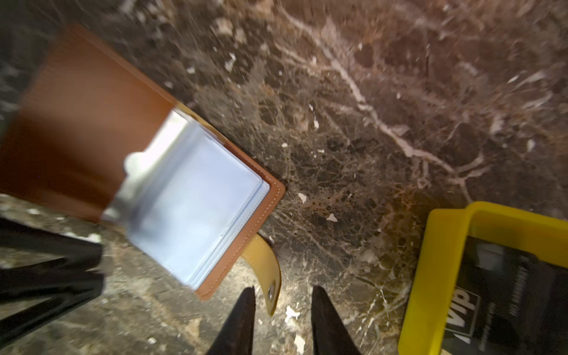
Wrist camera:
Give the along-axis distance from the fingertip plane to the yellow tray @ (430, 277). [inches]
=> The yellow tray @ (430, 277) lies ahead of the gripper tips, along the gripper axis, by 1.3 inches.
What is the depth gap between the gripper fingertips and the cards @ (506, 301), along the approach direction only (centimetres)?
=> The forward distance from the fingertips along the approach axis to the cards @ (506, 301) is 1.4 centimetres.
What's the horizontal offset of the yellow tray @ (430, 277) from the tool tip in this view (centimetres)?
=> To line the gripper up with the yellow tray @ (430, 277), it needs to move 10.3 centimetres to the right.
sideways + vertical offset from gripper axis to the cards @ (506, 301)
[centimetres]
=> The in-plane displacement from the gripper axis to the cards @ (506, 301) amounts to 13.6 centimetres to the right and 2.5 centimetres down.
